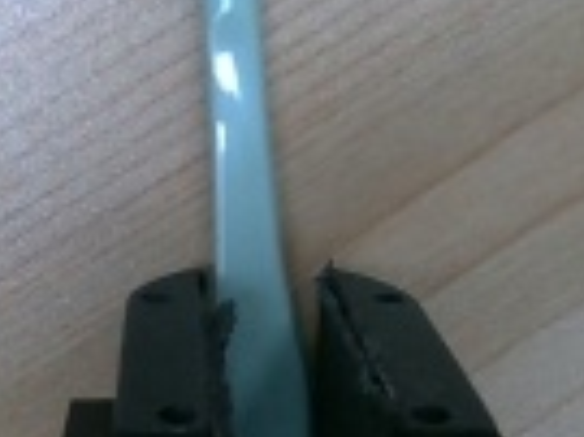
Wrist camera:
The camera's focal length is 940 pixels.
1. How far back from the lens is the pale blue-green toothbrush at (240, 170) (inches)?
4.1 in
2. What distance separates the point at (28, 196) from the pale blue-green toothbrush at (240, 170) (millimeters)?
25 mm
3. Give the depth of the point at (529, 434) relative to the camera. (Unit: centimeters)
11.5 cm
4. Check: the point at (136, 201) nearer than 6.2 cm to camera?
no
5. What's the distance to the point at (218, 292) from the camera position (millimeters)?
93 mm
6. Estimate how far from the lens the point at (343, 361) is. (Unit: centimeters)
8.5 cm
